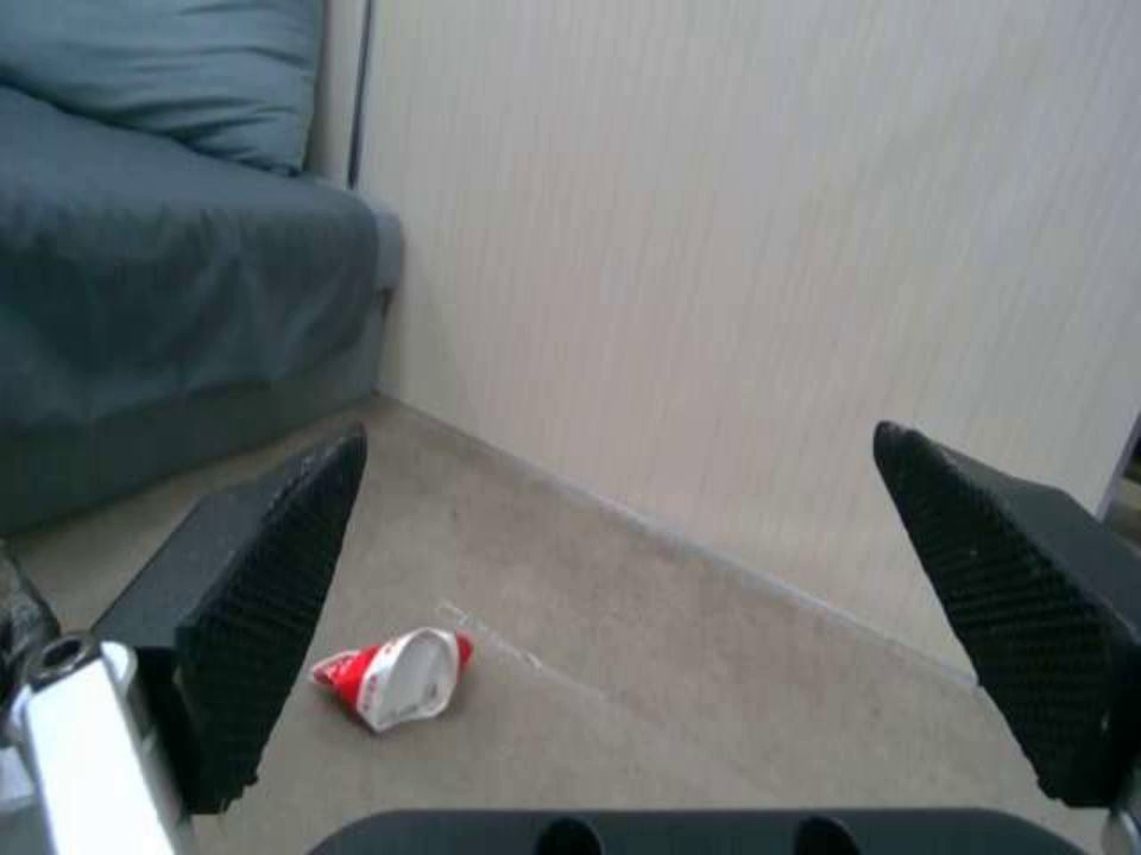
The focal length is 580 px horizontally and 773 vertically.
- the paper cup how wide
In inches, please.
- about 3.1 inches
